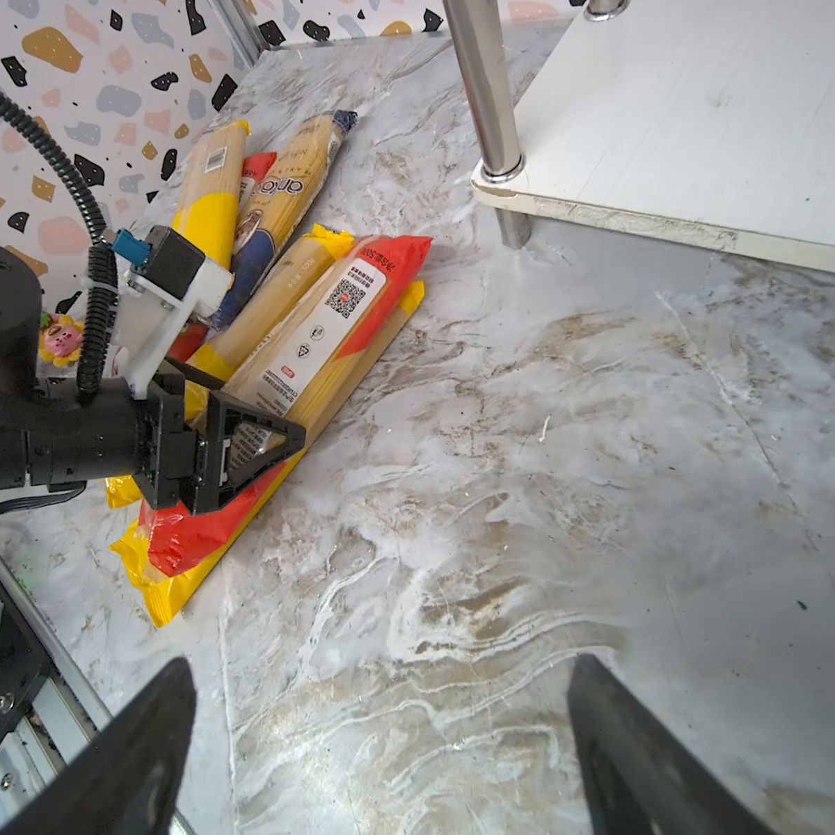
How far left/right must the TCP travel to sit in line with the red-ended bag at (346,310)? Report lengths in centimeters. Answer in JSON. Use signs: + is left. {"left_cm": 2.2}
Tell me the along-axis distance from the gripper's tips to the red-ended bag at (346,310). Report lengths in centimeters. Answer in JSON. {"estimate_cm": 26.7}
